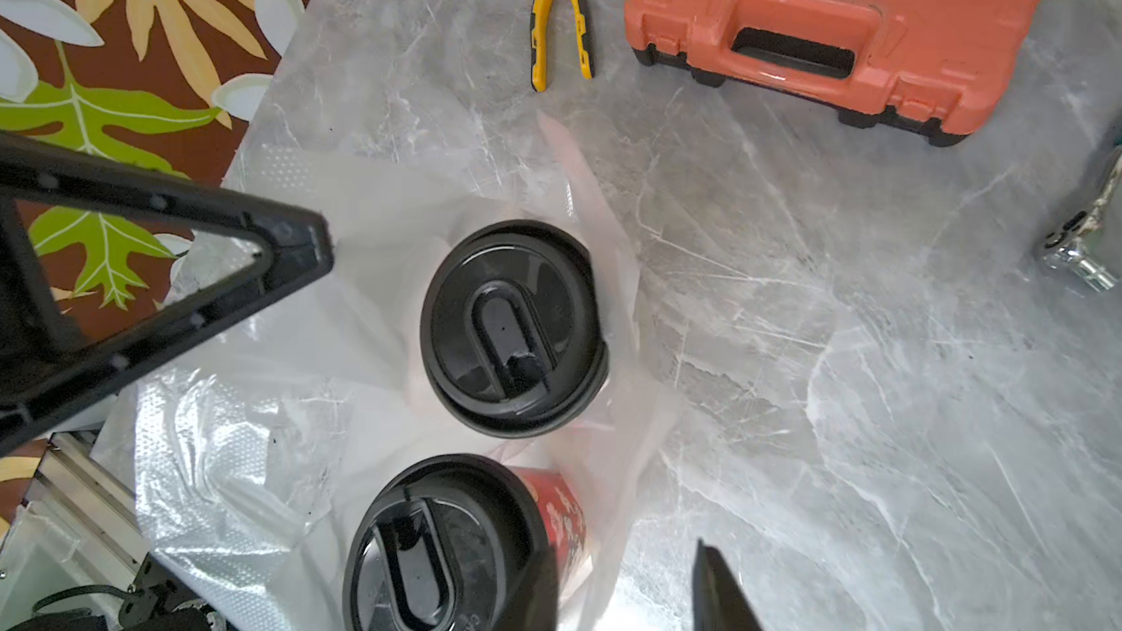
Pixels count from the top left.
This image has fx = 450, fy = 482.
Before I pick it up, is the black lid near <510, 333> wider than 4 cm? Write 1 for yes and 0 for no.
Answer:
1
